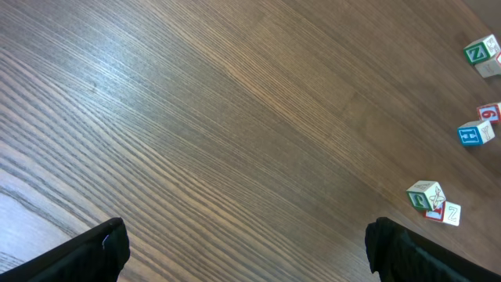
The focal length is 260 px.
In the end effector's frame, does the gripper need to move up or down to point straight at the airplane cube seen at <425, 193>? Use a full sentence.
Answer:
To aim directly at the airplane cube seen at <425, 193>, the end effector must shift, in its own frame, down.
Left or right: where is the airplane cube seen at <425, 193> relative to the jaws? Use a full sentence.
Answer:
To line up with the airplane cube seen at <425, 193>, the gripper must shift right.
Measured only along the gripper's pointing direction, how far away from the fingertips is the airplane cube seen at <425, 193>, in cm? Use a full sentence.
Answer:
The forward offset of the airplane cube seen at <425, 193> from the gripper's fingertips along the gripper's axis is 21 cm.
